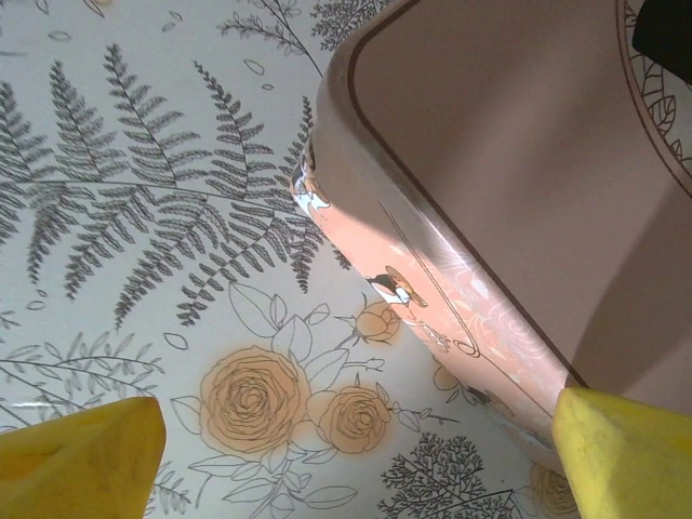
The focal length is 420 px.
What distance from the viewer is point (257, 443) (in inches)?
6.17

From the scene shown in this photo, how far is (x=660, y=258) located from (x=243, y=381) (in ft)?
0.447

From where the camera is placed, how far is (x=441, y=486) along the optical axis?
0.573ft

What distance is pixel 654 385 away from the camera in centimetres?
10.0

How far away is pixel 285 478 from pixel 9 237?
129 mm

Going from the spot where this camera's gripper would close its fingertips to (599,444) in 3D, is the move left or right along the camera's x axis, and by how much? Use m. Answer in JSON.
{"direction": "right", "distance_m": 0.045}

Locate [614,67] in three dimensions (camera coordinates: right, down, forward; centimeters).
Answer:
(6.6, -4.8, 10.4)

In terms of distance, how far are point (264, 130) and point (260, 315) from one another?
2.85 inches

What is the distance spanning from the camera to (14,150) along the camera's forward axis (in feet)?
0.468

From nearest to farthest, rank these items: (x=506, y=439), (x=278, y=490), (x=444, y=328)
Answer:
(x=444, y=328) < (x=278, y=490) < (x=506, y=439)

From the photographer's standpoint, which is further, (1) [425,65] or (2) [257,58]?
(2) [257,58]

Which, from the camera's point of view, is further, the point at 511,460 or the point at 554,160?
the point at 511,460

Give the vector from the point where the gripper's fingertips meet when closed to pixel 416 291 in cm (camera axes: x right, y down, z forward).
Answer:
(1.9, -2.5, 3.8)

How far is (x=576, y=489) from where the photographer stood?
86mm

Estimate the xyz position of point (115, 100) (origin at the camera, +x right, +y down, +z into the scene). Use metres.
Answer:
(-0.086, -0.059, 0.152)

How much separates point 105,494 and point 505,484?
16.5 centimetres

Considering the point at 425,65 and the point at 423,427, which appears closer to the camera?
the point at 425,65

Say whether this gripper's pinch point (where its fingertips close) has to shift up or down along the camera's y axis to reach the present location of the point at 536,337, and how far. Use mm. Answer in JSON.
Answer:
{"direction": "up", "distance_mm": 17}

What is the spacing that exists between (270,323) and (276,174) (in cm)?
5.8

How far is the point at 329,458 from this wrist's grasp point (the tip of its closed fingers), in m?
0.082

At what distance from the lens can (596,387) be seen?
96 mm

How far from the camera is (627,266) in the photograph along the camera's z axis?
0.330 ft

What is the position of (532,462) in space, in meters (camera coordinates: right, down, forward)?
(0.082, 0.090, 0.186)

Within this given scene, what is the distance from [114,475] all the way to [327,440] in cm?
9.8

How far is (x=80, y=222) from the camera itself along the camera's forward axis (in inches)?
5.77

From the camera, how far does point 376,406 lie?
170 mm

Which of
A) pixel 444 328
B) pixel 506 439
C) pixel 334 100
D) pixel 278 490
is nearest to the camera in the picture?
pixel 334 100
